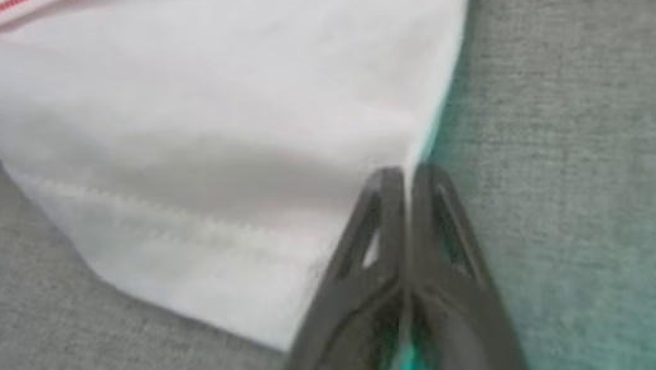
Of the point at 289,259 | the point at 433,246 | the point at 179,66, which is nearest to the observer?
the point at 433,246

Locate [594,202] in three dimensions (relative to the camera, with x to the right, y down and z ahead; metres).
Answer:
(0.039, 0.003, 0.087)

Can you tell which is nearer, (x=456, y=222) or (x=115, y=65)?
(x=456, y=222)

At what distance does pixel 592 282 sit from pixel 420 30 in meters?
0.05

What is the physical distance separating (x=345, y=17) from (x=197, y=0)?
0.04 metres

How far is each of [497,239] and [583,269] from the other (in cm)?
1.3

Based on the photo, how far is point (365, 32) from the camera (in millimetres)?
117

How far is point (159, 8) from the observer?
0.466 ft

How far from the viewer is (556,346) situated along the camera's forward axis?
0.272 feet

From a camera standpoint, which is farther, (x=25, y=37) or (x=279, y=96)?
(x=25, y=37)

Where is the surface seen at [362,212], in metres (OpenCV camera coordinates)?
(0.005, 0.004, 0.092)

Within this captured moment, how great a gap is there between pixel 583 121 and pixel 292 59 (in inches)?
2.21

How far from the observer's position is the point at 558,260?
8.7cm

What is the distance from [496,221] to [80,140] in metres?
0.08

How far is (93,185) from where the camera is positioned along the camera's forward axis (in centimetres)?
12.3

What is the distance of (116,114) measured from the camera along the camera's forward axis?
11.9 cm

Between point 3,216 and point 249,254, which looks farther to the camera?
point 3,216

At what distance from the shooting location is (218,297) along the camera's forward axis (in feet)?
0.36

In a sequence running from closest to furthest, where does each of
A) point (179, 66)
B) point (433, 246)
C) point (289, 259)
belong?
point (433, 246) < point (289, 259) < point (179, 66)

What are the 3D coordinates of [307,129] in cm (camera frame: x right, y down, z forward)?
(-0.4, -1.0, 11.0)

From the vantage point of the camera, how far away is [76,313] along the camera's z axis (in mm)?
122

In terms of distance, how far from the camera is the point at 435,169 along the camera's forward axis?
0.10 m

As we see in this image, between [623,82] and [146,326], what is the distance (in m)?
0.09
